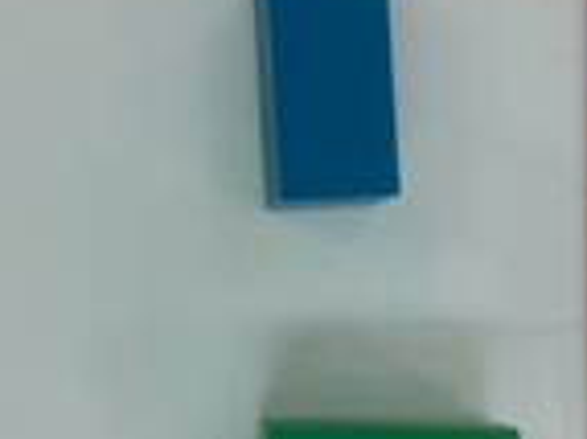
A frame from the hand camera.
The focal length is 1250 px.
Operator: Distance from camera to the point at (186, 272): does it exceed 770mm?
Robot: no
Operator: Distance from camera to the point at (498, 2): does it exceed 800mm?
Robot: no
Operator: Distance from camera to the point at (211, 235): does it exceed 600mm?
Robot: no
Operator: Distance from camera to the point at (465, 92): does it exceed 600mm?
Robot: no
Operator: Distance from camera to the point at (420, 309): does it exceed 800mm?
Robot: no
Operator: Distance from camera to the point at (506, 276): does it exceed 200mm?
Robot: yes
